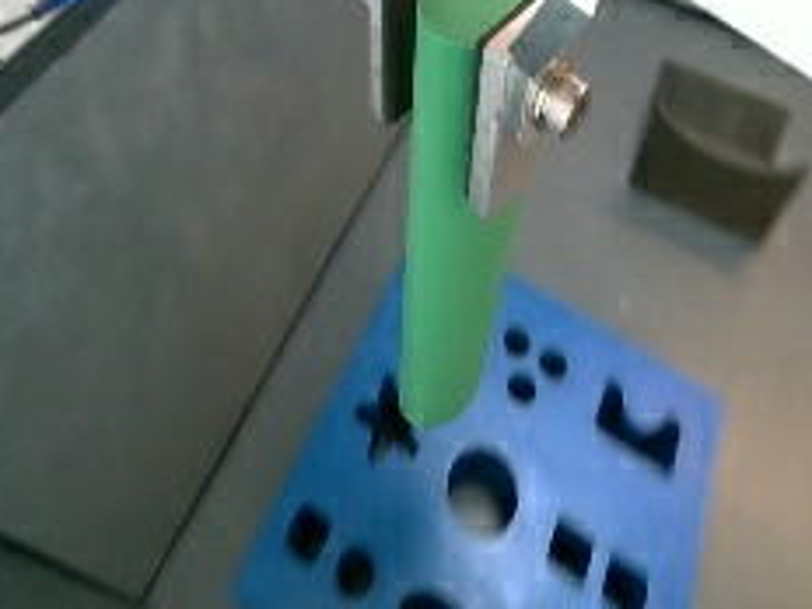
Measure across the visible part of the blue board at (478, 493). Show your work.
True span ~ 24.5 cm
Edge pixels: (295, 463), (702, 531)
Span in pixels = sqrt((702 - 295)**2 + (531 - 463)**2) = 413 px
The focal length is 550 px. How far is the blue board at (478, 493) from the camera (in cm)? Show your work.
Distance from the camera = focal length * true span / span in pixels = 550 * 24.5 / 413 = 32.6 cm
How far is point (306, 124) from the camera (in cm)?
45.5
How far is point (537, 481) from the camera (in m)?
0.334
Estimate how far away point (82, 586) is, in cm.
32.1
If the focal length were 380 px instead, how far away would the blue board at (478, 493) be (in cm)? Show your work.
Distance from the camera = focal length * true span / span in pixels = 380 * 24.5 / 413 = 22.5 cm
